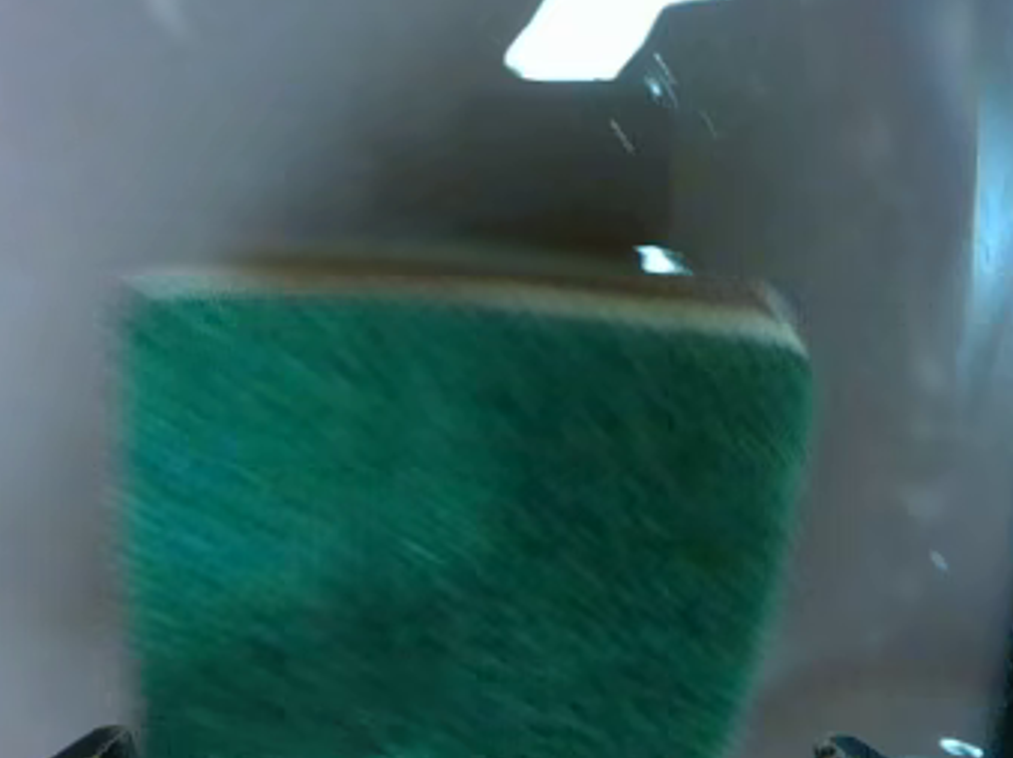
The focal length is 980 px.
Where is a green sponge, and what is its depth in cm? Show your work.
Position in the image: (460, 471)
Edge pixels: (130, 621), (762, 621)
Size in the image = 762 - 130 = 632 px
Physical size ≈ 5.2 cm
Depth = focal length * physical size / size in the image = 980 * 5.2 / 632 = 8.1 cm
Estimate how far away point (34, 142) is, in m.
0.100
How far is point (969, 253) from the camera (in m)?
0.098
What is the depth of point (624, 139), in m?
0.098
